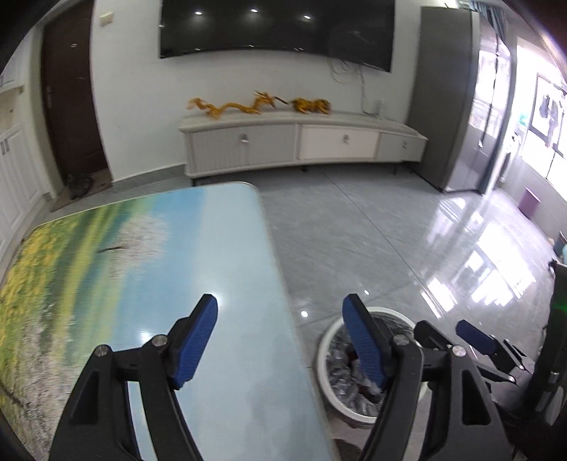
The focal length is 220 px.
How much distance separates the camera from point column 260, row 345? The depth is 174mm.
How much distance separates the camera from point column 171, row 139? The depth is 1146mm.
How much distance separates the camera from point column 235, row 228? The depth is 281mm.
